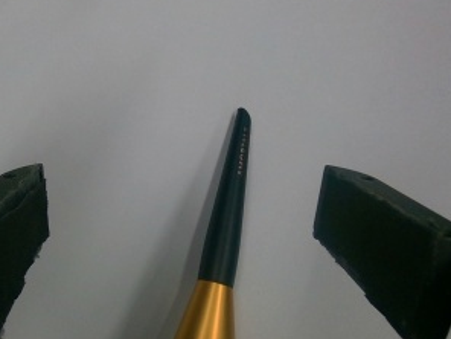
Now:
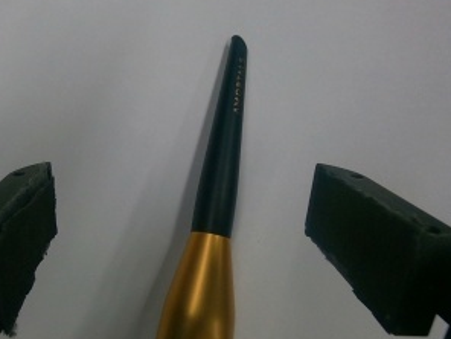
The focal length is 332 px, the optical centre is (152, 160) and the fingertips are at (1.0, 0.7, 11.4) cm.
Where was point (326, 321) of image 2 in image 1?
out of view
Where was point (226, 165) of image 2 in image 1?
[230, 222]
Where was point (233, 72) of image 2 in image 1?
[238, 140]
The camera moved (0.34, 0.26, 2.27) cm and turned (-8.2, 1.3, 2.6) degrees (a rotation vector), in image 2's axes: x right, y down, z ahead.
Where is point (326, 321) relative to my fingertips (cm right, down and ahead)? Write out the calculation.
Same point in image 1: out of view, so can't triangulate
Estimated depth ≈ 14.1 cm
Right of the camera = (x - centre x) · depth / focal length = (326 - 152) · 14.1 / 332 = 7.4 cm
Down from the camera = (y - centre y) · depth / focal length = (321 - 160) · 14.1 / 332 = 6.8 cm
Offset = (right, down, depth) - fingertips = (7.4, 6.8, 14.1) - (1.0, 0.7, 11.4) = (6.4, 6.1, 2.7) cm
Is that point where the fingertips would close? no
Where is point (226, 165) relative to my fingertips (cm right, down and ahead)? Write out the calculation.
Same point in image 1: (230, 222)
Lens distortion: small
With the camera's turn undone = (230, 222) rotated by (8.2, -1.3, -2.6) degrees = (223, 170)
Parallax in y = 170 - 165 = 5 px, too small to triangulate
Estimated depth ≈ 14.3 cm
Right of the camera = (x - centre x) · depth / focal length = (226 - 152) · 14.3 / 332 = 3.2 cm
Down from the camera = (y - centre y) · depth / focal length = (165 - 160) · 14.3 / 332 = 0.2 cm
Offset = (right, down, depth) - fingertips = (3.2, 0.2, 14.3) - (1.0, 0.7, 11.4) = (2.2, -0.5, 2.9) cm
Is that point where the fingertips would close? no
